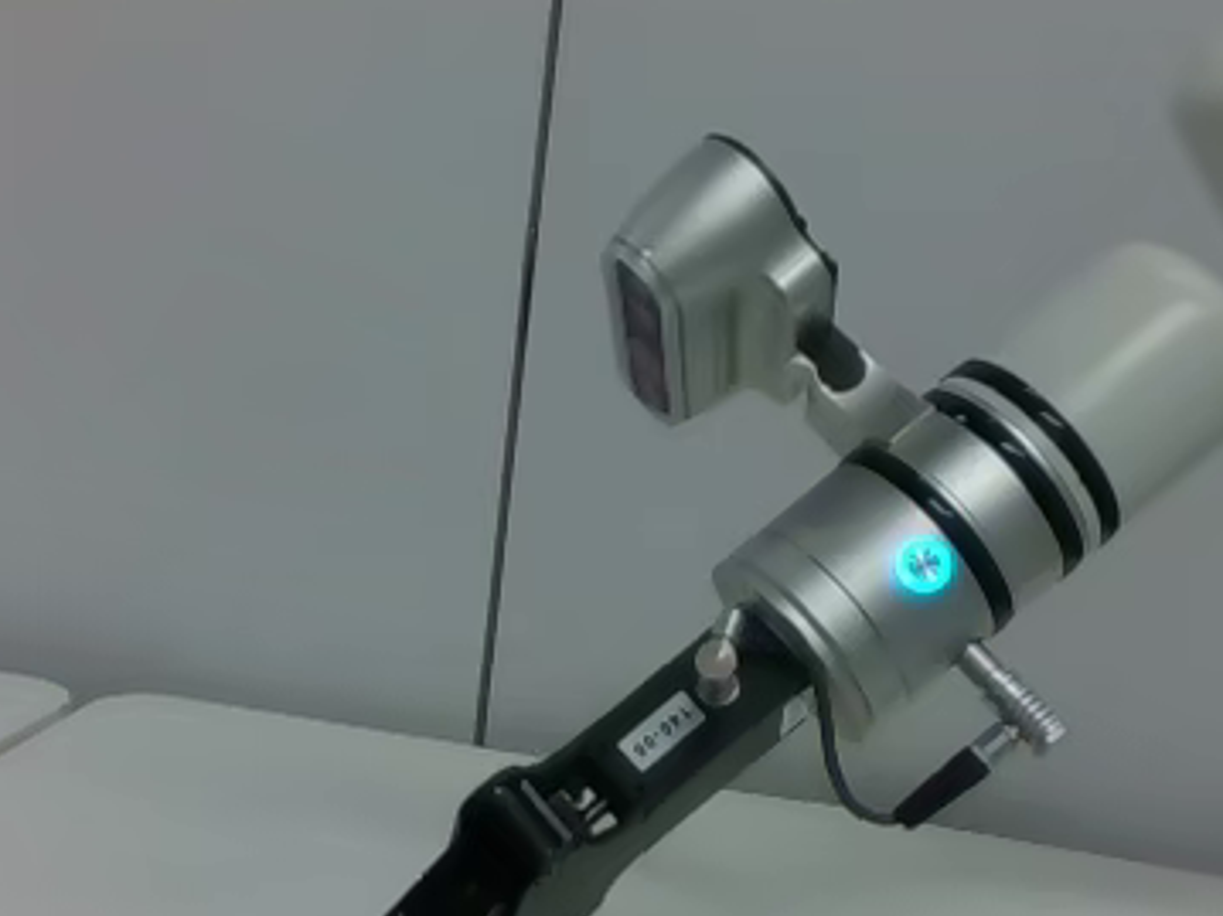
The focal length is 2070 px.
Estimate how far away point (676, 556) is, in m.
0.824
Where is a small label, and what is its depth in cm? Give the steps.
Position in the image: (666, 730)
Endpoints: (632, 757), (694, 704)
Apparent size = sqrt((694 - 632)**2 + (757 - 704)**2) = 82 px
Actual size ~ 2.0 cm
Distance = focal length * actual size / apparent size = 2070 * 2.0 / 82 = 50.5 cm
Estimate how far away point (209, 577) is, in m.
0.875
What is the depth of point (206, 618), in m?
0.880
